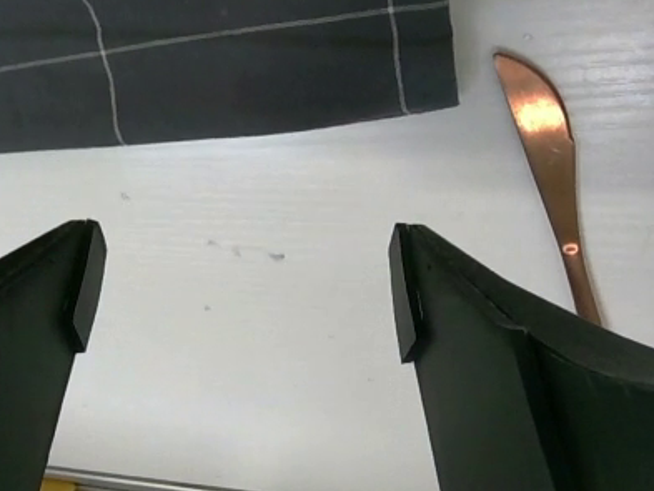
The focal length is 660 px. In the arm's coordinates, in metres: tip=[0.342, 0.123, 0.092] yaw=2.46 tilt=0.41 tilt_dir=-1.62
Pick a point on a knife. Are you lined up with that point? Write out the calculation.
Knife: pixel (546, 158)
Going straight down, the gripper lands at: (305, 109)
Gap right in the picture ~ 0.075 m
Gap up in the picture ~ -0.015 m
Picture right, in the arm's axes = (cos(yaw), sin(yaw)) = (cos(2.46), sin(2.46)) = (-0.777, 0.630)
Picture up, in the arm's axes = (-sin(yaw), cos(yaw)) = (-0.630, -0.777)
Move = gap right * picture right + gap up * picture up = 0.075 * (-0.777, 0.630) + (-0.015) * (-0.630, -0.777) = (-0.049, 0.059) m
Target = tip + move = (0.342, 0.123) + (-0.049, 0.059) = (0.293, 0.182) m
Distance to move = sqrt((-0.049)**2 + 0.059**2) = 0.077 m
Lined up (within 0.02 m)? 0.077 >= 0.02, so no
